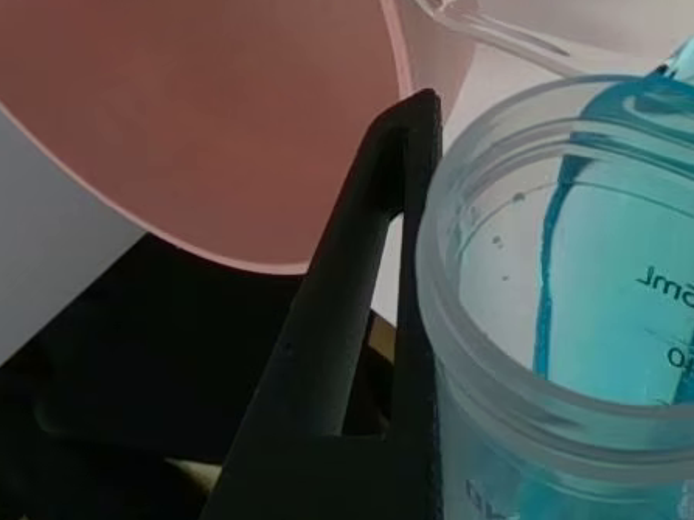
closest to lens, point (109, 6) or point (112, 322) = point (109, 6)
the pink bowl at (123, 121) distance from viewpoint (mm) = 261
point (586, 45) camera distance (mm) = 229
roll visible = False
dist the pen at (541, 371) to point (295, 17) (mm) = Not in view
